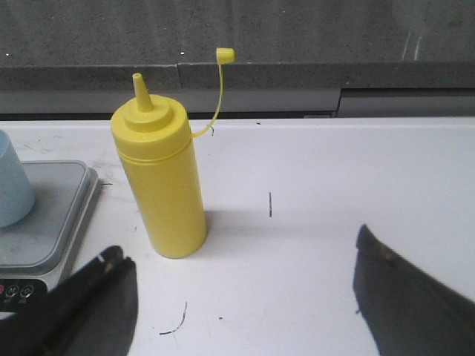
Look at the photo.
What left-right shift would put the TCP in line with the bottle at 152,135?
A. 67 millimetres to the right B. 67 millimetres to the left
B
How far is the cup from where the fingertips are?
A. 330 millimetres B. 207 millimetres
A
How far does the TCP still need to travel forward to reach the level of the scale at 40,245?
A. 689 millimetres B. 215 millimetres C. 467 millimetres D. 317 millimetres
B
State the lateral offset of the scale with respect to the gripper tips.
A. 196 millimetres to the left B. 196 millimetres to the right
A
Measured only along the gripper's pointing direction, how far away from the fingertips is the bottle at 152,135?
A. 249 millimetres B. 170 millimetres
B
